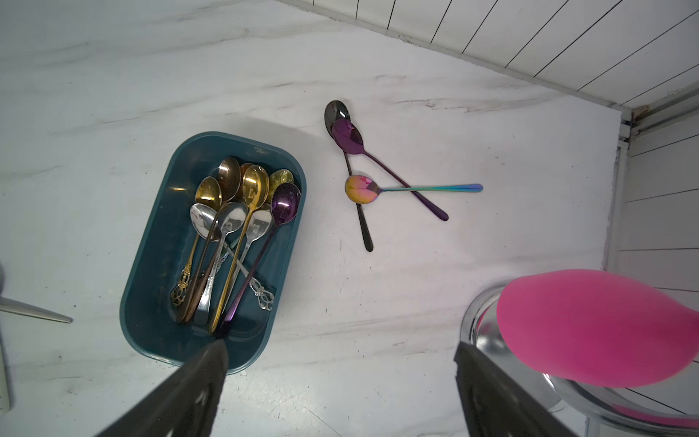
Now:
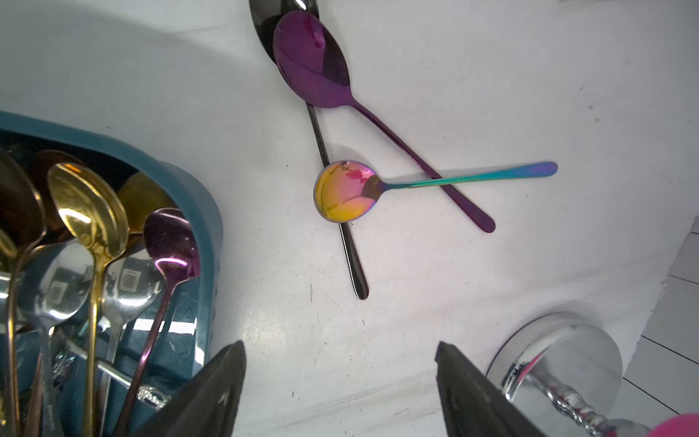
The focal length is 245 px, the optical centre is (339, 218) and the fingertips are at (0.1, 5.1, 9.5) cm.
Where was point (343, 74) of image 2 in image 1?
[360, 141]
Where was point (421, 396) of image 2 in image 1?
[412, 334]
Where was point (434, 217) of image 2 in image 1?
[410, 209]
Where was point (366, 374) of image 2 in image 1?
[372, 306]
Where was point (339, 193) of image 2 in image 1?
[356, 186]
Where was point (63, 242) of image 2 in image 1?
[238, 202]
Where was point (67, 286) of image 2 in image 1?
[232, 224]
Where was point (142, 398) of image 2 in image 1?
[251, 284]
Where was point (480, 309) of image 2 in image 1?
[448, 272]
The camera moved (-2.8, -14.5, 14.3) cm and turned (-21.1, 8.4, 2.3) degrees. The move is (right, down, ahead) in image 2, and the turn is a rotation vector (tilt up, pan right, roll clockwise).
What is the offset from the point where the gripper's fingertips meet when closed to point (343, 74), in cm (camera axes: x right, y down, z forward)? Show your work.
Match in image 1: (360, 141)
Lens distortion: small, but non-square pixels can throw off triangulation
Depth by eye ~ 15.5 cm
Right of the camera ~ 0.3 cm
Down from the camera ~ -8.5 cm
Offset = (right, down, depth) - fingertips = (0.3, -8.5, 15.5) - (0.1, 5.1, 9.5) = (0.2, -13.6, 6.0) cm
Between the fingers? no
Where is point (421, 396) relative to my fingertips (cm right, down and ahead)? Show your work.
Match in image 1: (412, 334)
Lens distortion: small
Without the rotation = (412, 334) rotated by (21.1, -8.4, -2.3) degrees = (371, 232)
Parallax in y = 232 - 396 = -164 px
Pixels from centre = 232 - 218 = 14 px
Depth = (focal length * move down - pixels from centre * move ahead) / parallax = (245 * (-14.5) - 14 * 14.3) / (-164) = (-3552.5 - 200.2) / (-164) = -3752.7 / (-164) = 22.9 cm
Right of the camera ~ 7.7 cm
Down from the camera ~ 15.6 cm
Offset = (right, down, depth) - fingertips = (7.7, 15.6, 22.9) - (0.1, 5.1, 9.5) = (7.6, 10.5, 13.4) cm
Between the fingers? no
